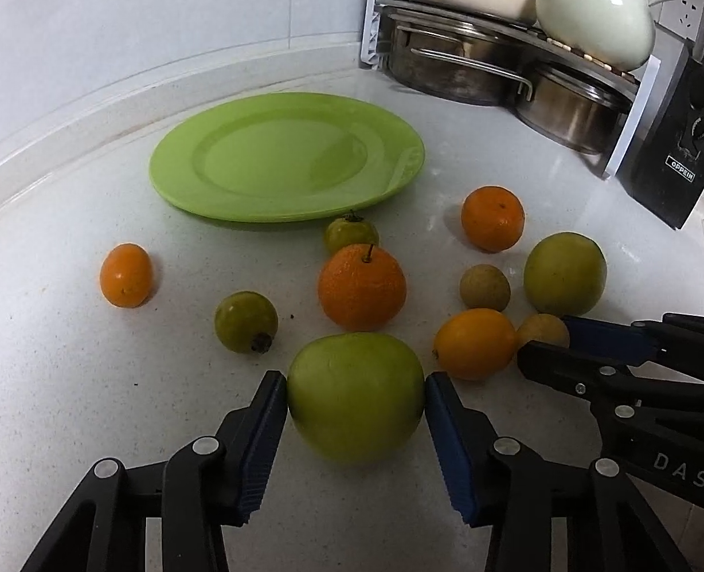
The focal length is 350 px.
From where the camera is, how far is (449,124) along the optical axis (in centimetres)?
35.6

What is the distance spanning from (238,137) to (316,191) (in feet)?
0.373

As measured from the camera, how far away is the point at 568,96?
329mm

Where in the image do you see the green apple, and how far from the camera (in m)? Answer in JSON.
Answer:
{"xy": [356, 403], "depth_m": 0.100}

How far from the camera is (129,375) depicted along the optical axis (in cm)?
14.1

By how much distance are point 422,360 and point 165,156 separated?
241 mm

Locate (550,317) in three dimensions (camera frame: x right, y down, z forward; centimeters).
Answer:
(9.9, 1.6, 15.5)

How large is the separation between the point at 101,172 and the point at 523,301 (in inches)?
14.21

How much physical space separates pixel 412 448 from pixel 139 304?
0.514ft

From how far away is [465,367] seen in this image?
0.141 meters

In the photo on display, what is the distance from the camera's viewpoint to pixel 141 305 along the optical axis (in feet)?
0.550

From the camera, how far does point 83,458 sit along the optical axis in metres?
0.109

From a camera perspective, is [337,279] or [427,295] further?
[427,295]

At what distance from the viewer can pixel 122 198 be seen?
0.755 ft

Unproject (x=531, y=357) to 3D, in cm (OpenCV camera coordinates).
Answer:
(8.2, 3.2, 14.4)

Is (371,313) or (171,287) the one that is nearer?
(371,313)

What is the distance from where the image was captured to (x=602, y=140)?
0.359m

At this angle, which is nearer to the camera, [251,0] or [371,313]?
[371,313]
